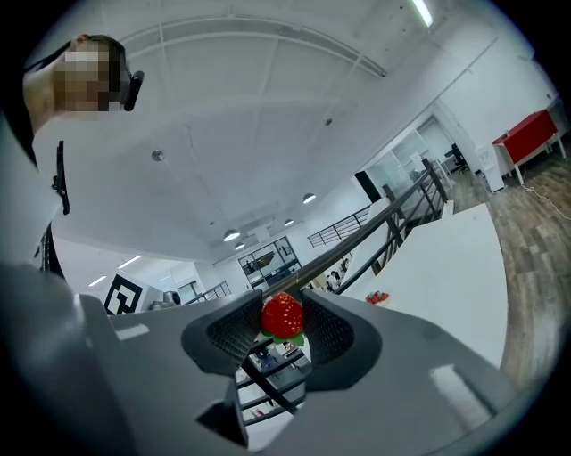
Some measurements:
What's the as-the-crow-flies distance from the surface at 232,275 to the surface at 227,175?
6.15 m.
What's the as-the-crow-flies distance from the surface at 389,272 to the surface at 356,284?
2.21 m.
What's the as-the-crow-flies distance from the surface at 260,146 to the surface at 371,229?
3.00 m.
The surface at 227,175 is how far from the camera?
3.10 m.
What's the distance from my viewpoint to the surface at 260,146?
2.86 m.
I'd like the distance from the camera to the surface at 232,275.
7.29 m.
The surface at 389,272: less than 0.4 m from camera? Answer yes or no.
No.
